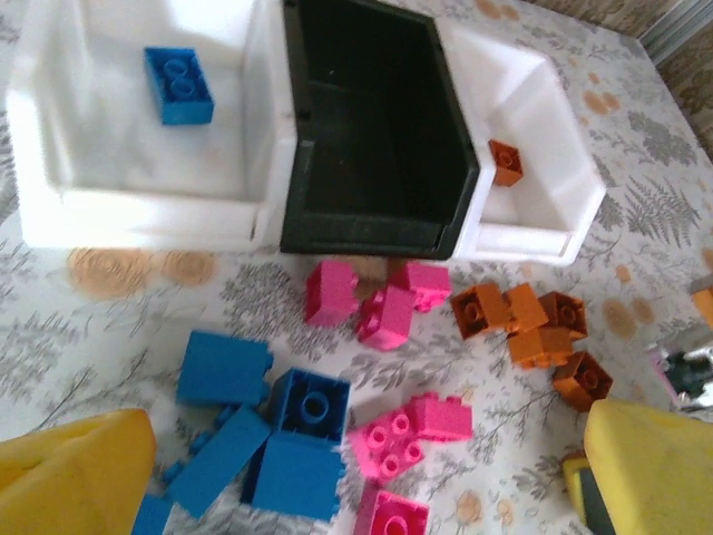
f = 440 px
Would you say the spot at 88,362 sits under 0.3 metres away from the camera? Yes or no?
yes

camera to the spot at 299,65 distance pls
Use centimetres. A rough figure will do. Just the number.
25

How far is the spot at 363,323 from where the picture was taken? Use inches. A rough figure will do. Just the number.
11

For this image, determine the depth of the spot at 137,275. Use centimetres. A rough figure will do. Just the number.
24

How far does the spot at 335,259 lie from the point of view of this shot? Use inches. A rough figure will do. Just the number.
12

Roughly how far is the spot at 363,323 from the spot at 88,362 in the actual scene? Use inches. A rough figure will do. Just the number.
6

